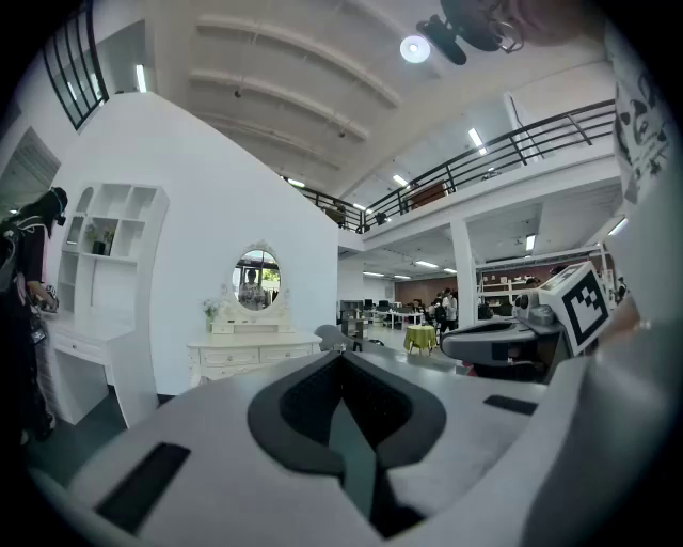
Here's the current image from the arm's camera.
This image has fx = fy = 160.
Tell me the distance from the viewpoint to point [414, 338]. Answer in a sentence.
I'd say 3.58 metres.

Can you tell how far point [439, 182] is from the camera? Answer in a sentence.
The camera is 3.14 metres from point [439, 182].

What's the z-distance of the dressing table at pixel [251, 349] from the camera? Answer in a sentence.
It's about 1.02 metres away.

